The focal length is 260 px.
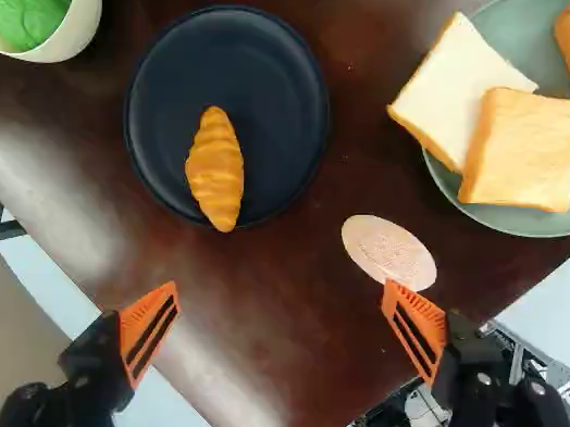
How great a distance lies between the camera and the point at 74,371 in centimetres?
9.3

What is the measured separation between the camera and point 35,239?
38.3cm

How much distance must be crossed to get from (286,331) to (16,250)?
1594 millimetres

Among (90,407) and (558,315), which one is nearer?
(90,407)

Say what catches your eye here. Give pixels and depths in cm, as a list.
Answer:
- round dark plate (281, 62): 32.2 cm
- golden croissant (213, 172): 29.0 cm
- green plate (444, 187): 29.3 cm

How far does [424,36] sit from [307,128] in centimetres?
16.3

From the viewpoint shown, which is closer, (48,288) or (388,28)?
(388,28)

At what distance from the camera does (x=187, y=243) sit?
1.160 feet

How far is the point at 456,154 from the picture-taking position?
277 mm

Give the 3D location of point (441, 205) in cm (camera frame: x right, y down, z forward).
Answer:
(18.4, -0.8, 31.1)

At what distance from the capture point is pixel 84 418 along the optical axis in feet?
0.276

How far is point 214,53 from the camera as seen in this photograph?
0.332m

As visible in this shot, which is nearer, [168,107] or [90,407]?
[90,407]

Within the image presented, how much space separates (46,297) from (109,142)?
1.374 m

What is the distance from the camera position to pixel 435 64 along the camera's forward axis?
10.48 inches

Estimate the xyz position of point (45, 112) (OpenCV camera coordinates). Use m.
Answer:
(-0.343, -0.145, 0.370)

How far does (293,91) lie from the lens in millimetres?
324

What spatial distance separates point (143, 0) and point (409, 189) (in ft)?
1.364
